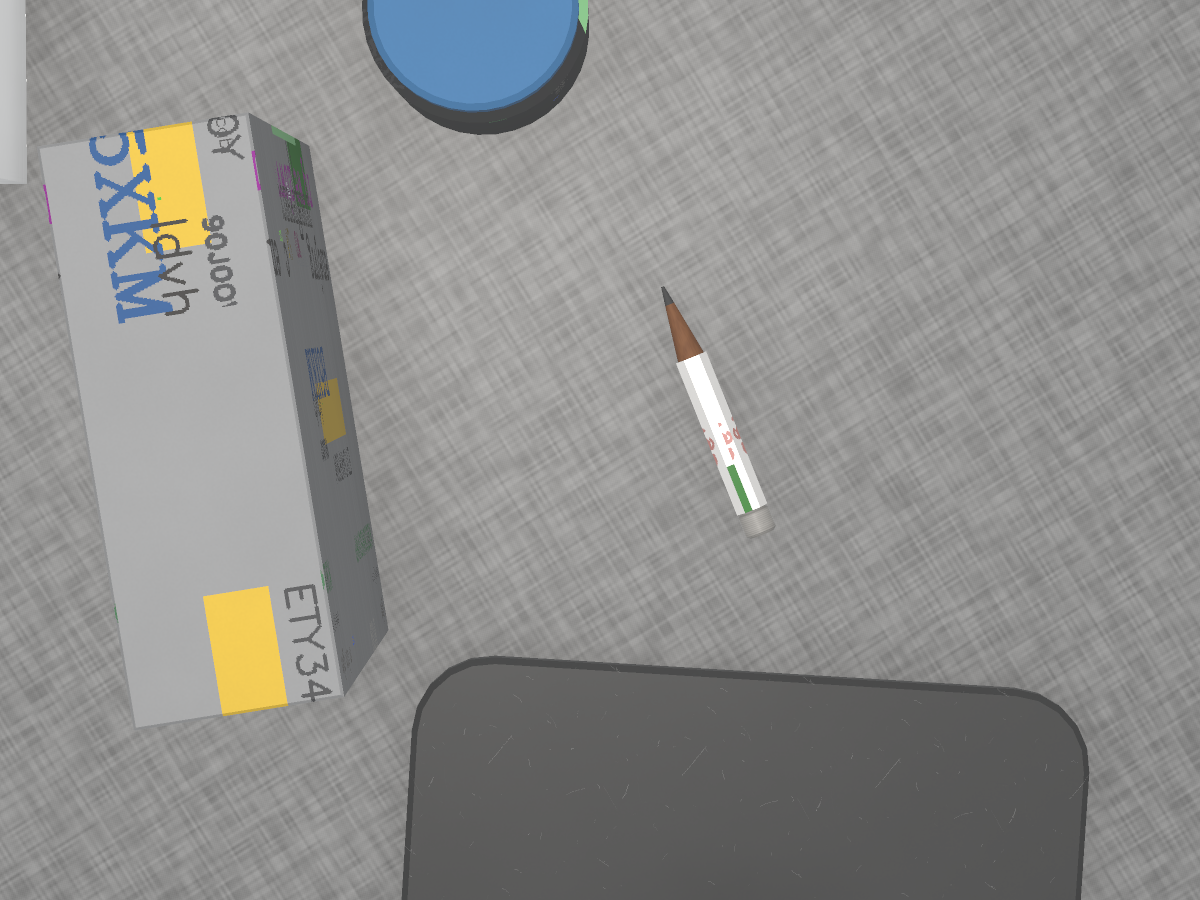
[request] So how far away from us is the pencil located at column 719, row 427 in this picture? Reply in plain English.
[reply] 122.0cm, roughly.
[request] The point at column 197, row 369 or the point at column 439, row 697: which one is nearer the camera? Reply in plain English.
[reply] The point at column 197, row 369, by the look of it.
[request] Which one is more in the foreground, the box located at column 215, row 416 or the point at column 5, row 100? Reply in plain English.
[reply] That would be the box located at column 215, row 416.
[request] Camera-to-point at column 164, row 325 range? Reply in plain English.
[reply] Roughly 101.6cm.
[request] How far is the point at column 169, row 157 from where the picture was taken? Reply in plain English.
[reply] Its depth is about 101.5cm.
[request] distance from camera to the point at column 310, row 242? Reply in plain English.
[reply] I'd estimate 116.4cm.
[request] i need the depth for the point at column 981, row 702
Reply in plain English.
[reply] Around 122.4cm.
